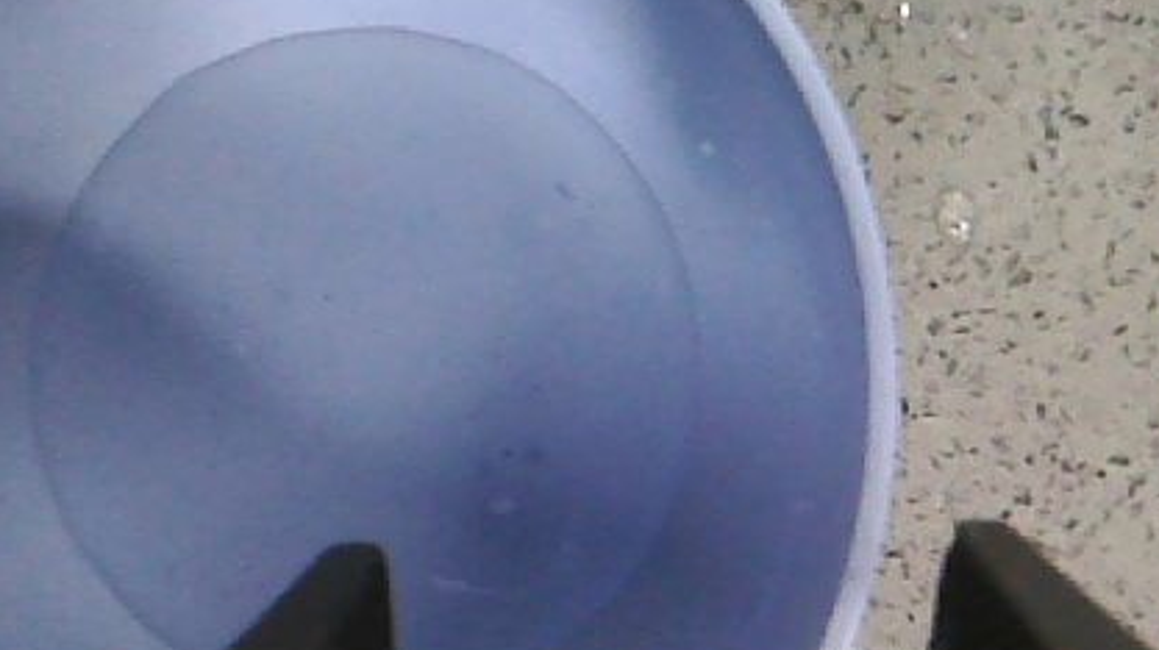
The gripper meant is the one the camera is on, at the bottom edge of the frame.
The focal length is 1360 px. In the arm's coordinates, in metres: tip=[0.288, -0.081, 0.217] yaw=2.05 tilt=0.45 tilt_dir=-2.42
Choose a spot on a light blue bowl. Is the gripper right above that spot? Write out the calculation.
Light blue bowl: at (301, 151)
Going straight down, the gripper lands at: (727, 546)
Gap right in the picture ≈ -0.067 m
Gap up in the picture ≈ 0.058 m
Picture right, in the arm's axes = (cos(yaw), sin(yaw)) = (cos(2.05), sin(2.05)) = (-0.461, 0.887)
Picture up, in the arm's axes = (-sin(yaw), cos(yaw)) = (-0.887, -0.461)
Move = gap right × picture right + gap up × picture up = -0.067 × (-0.461, 0.887) + 0.058 × (-0.887, -0.461) = (-0.021, -0.086) m
Goal = tip + move = (0.288, -0.081) + (-0.021, -0.086) = (0.267, -0.167) m
Distance to move = √((-0.021)² + (-0.086)²) = 0.089 m
Lined up (within 0.02 m)? 0.089 ≥ 0.02, so no
